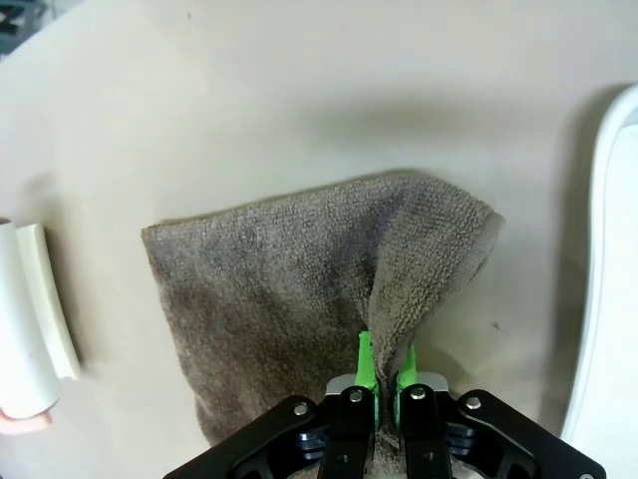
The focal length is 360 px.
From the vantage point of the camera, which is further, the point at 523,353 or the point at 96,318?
the point at 96,318

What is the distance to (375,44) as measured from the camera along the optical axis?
0.419 feet

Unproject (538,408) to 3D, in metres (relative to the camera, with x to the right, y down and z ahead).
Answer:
(0.110, 0.077, 0.142)

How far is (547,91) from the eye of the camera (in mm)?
115

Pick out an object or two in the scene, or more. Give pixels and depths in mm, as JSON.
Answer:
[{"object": "cloth", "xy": [289, 290], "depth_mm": 149}]

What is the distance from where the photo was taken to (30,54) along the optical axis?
16.6cm

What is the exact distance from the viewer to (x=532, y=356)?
0.455 ft

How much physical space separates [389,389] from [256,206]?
0.088 meters

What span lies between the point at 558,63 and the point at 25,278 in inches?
11.21

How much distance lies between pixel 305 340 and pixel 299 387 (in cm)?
2.4

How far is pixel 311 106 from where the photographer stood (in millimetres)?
139

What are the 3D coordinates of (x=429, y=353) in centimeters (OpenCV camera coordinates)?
(5.0, 4.5, 14.9)

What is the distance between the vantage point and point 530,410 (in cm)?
14.3

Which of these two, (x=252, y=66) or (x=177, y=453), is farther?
(x=177, y=453)

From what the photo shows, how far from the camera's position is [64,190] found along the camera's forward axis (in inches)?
7.00

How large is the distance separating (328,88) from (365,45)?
0.93 inches

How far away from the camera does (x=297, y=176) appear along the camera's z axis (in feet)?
0.479

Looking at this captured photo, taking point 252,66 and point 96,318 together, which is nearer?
point 252,66
